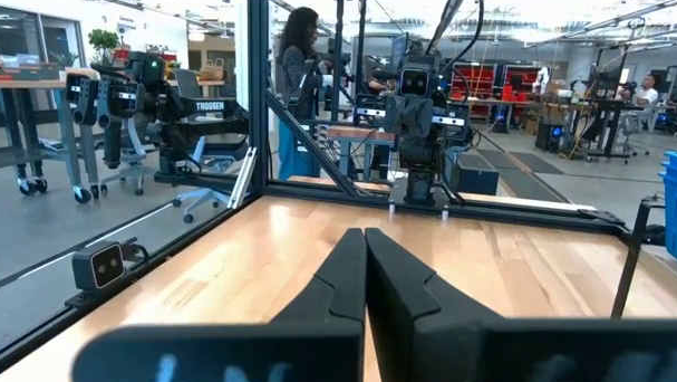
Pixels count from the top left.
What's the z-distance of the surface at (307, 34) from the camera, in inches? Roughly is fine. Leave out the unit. 85
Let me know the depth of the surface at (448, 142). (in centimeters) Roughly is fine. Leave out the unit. 79
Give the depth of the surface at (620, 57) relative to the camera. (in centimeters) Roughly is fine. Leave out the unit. 478
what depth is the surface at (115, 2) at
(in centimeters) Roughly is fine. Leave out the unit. 461
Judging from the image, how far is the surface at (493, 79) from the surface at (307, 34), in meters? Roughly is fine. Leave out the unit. 3.97
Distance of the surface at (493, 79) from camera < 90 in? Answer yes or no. No.
